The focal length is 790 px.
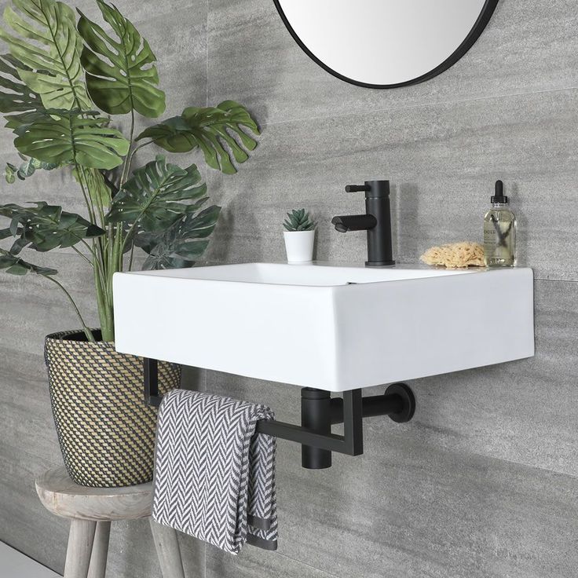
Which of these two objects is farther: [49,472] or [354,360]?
[49,472]

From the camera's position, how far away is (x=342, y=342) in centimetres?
106

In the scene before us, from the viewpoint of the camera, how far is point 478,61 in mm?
1410

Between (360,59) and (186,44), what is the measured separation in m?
0.61

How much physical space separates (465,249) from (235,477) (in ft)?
1.82

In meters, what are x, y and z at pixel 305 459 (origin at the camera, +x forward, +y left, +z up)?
(1.33, -0.03, -0.29)

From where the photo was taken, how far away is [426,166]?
1.50 metres

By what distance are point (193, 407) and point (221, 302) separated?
304 mm

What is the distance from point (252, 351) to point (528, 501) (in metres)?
0.58

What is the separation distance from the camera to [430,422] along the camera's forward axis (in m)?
1.52

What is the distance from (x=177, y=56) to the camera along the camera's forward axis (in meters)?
2.04

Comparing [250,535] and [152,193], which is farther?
[152,193]

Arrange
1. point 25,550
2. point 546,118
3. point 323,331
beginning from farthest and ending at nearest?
point 25,550 > point 546,118 > point 323,331

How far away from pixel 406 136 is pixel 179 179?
0.51 metres

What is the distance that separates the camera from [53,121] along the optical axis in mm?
1636

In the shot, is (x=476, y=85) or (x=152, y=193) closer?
(x=476, y=85)

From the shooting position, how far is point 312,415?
4.20 ft

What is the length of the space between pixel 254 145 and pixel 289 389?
57 cm

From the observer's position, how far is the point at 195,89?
1.99 meters

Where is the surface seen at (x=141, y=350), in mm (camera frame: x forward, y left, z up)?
(1406, 261, -109)

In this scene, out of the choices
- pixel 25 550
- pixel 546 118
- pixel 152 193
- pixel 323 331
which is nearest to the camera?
pixel 323 331

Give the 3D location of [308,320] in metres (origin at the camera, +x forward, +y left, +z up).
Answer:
(1.08, -0.03, -0.04)

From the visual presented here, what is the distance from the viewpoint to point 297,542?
6.00 ft
